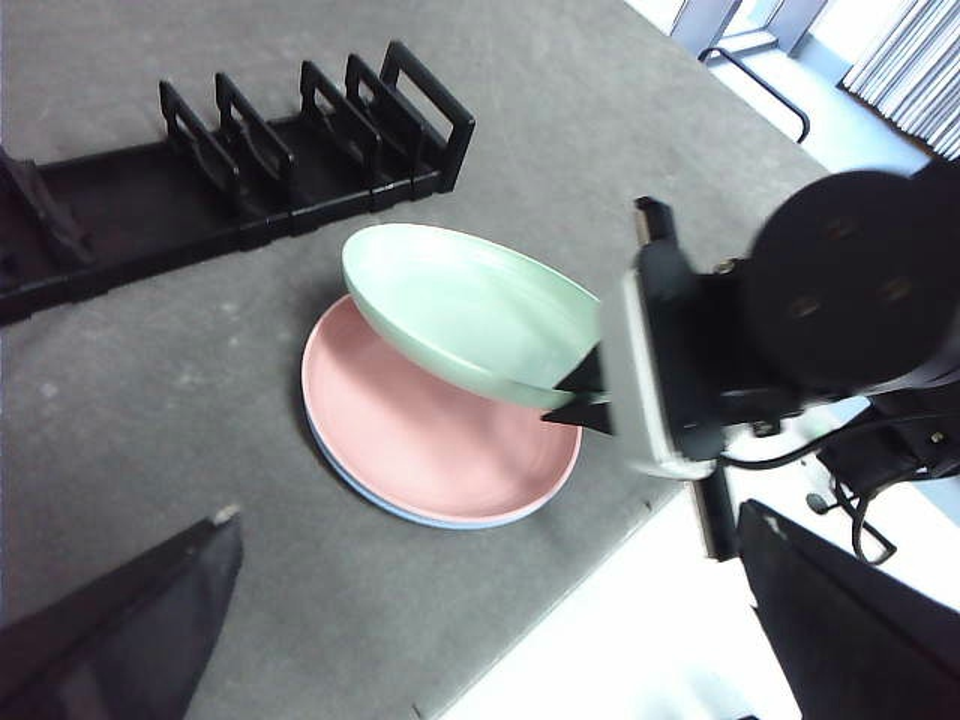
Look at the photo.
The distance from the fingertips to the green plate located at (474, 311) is 0.35 m.
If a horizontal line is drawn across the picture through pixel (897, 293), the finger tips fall below it.
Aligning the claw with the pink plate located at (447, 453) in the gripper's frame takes 0.03 m to the left and 0.15 m down.
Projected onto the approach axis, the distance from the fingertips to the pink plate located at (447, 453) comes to 0.31 m.
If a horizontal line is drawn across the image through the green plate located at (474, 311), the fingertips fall below it.
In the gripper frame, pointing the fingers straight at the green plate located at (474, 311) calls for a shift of 0.01 m to the left and 0.06 m down.
